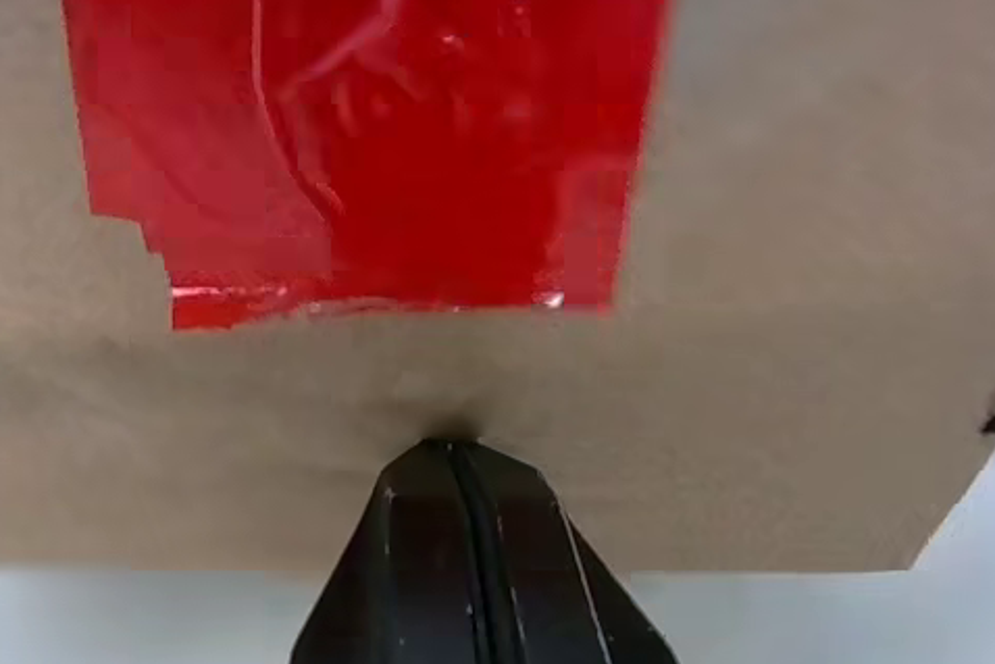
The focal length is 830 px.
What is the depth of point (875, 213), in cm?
7.0
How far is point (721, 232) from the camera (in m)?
0.071
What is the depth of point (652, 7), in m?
0.060
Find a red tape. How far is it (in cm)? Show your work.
Position in the image: (354, 92)
Edges: (78, 116), (644, 116)
Apparent span = 644 - 78 = 566 px
Actual span: about 4.5 cm
Distance from the camera = focal length * actual span / apparent span = 830 * 4.5 / 566 = 6.6 cm
